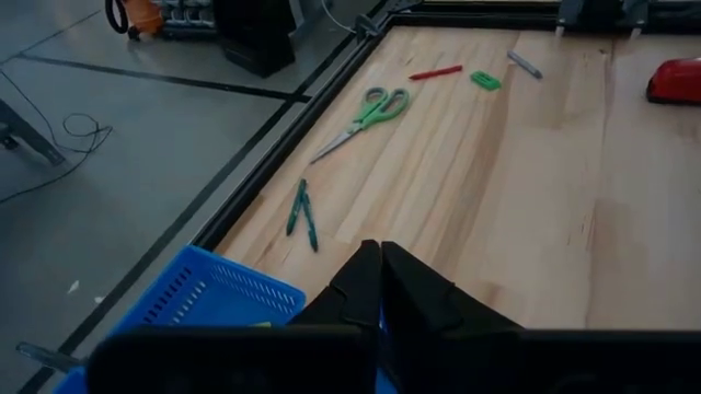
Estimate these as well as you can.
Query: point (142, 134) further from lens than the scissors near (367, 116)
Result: Yes
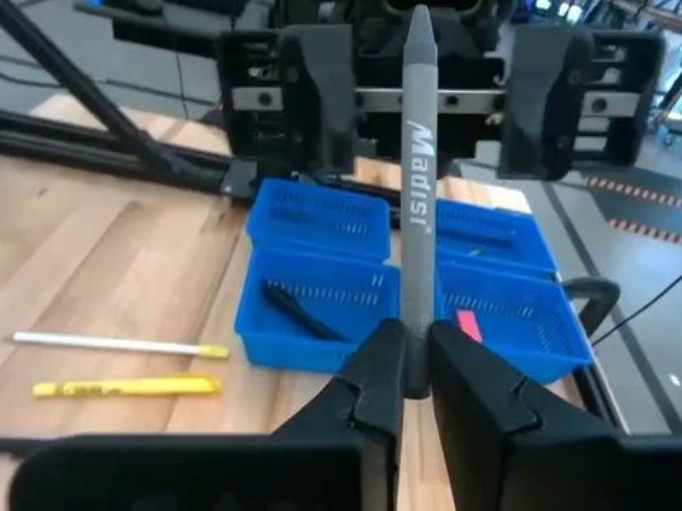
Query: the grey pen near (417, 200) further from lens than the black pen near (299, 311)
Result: No
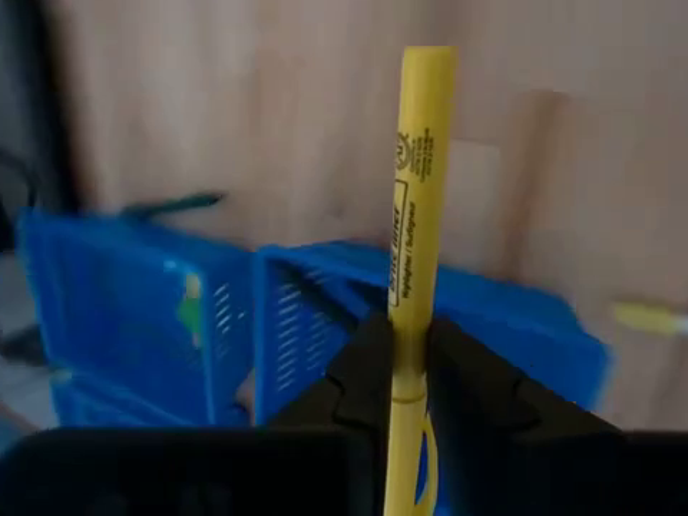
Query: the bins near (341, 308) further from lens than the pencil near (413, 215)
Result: Yes
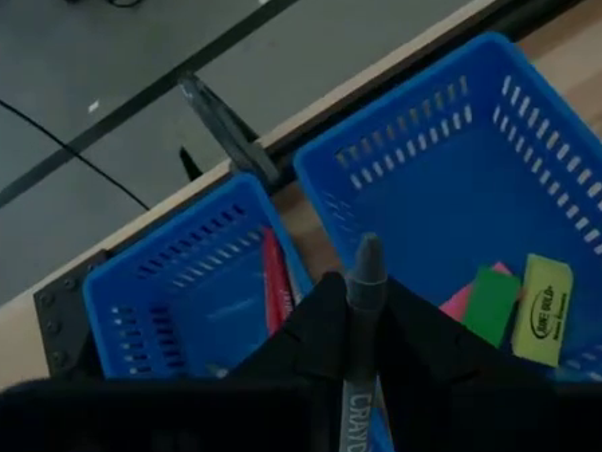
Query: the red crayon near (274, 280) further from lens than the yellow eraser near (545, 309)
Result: Yes
